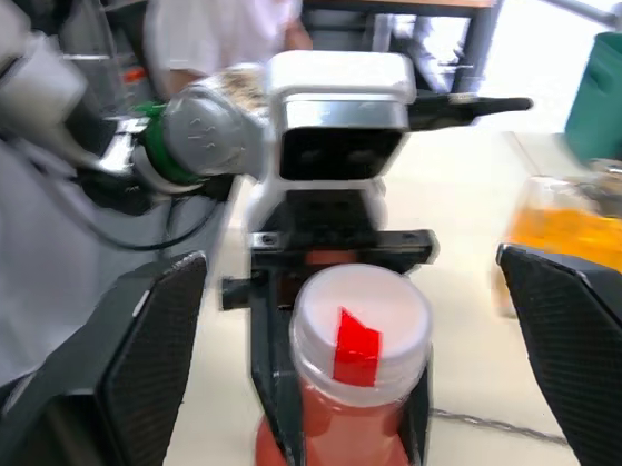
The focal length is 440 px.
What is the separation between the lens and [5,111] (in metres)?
0.28

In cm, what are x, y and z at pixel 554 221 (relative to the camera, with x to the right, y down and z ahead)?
(18.7, -0.9, 33.2)

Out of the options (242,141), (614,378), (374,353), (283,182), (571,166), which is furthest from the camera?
(571,166)

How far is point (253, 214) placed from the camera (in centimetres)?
20.3

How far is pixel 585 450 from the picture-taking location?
0.07 m

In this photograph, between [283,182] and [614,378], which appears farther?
[283,182]

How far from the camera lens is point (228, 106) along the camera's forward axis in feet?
0.86

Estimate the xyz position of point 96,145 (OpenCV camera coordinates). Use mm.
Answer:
(-162, -66, 328)

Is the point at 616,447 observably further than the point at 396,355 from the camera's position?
No

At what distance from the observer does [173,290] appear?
8.0 cm

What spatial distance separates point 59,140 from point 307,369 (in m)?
0.29

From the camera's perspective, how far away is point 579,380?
73mm

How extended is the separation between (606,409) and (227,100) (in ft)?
0.80

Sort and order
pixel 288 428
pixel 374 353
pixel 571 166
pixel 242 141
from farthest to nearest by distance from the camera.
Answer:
1. pixel 571 166
2. pixel 242 141
3. pixel 288 428
4. pixel 374 353

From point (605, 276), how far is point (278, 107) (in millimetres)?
100

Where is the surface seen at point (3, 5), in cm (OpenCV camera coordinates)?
(-18.4, -13.6, 25.9)

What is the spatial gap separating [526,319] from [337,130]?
0.07 metres

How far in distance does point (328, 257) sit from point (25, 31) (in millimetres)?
259

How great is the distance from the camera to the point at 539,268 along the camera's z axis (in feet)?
0.28

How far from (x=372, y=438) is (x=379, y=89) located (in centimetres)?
10.3

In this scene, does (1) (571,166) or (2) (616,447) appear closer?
(2) (616,447)

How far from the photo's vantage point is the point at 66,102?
300 mm

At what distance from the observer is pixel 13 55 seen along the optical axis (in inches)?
10.51
